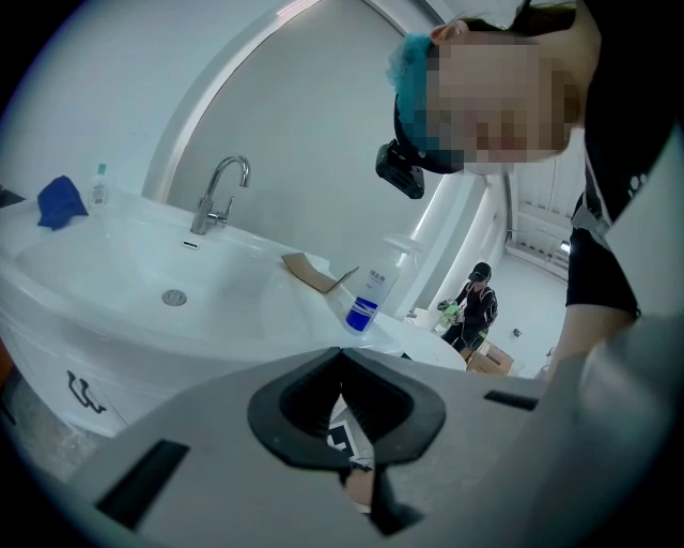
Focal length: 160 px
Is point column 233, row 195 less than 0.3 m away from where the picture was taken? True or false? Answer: false
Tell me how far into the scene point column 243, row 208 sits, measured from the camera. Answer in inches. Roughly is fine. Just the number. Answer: 25
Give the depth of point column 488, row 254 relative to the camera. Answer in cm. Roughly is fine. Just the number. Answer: 229
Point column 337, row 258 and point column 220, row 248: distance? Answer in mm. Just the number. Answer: 697
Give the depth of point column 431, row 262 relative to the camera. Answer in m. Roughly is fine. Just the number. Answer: 1.29
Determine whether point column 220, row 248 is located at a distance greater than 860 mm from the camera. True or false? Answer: false
